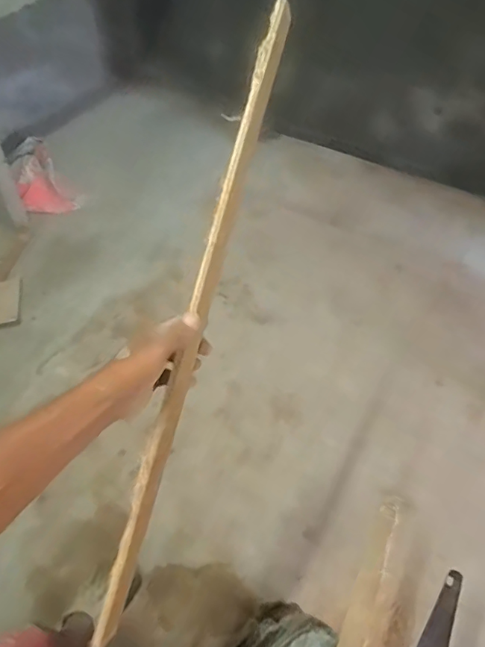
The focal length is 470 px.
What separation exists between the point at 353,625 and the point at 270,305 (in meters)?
1.271

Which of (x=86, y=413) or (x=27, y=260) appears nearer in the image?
(x=86, y=413)

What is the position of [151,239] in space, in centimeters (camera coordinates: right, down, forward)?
(-36.1, -33.6, 181.7)

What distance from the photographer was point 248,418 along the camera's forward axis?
5.101ft

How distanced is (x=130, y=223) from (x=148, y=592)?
147.9 centimetres

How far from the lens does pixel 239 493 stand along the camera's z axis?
1.468 metres

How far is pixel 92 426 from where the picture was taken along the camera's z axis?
0.448 m

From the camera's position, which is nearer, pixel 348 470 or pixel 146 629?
pixel 146 629

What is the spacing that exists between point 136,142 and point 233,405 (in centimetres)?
142.7

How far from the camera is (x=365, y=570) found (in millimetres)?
857

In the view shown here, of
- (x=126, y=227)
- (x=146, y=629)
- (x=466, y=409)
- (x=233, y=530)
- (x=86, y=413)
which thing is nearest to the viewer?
(x=86, y=413)

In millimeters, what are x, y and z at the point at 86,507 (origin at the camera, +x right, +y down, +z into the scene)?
(-448, 525, 1353)

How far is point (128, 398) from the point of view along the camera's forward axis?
46.8 centimetres

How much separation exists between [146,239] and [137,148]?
0.674 m

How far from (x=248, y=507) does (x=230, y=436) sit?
0.213 meters

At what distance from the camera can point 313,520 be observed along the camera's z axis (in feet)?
4.696

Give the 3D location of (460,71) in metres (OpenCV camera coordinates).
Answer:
(1.109, -1.290, 2.351)

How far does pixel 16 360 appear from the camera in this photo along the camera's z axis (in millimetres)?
1686

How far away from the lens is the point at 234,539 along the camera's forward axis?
1401 millimetres

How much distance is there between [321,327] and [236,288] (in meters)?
0.388

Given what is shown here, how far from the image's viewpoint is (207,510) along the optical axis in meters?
1.435

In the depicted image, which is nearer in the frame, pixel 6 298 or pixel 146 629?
pixel 146 629

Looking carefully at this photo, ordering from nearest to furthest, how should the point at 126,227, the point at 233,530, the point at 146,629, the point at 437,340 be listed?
the point at 146,629 < the point at 233,530 < the point at 437,340 < the point at 126,227
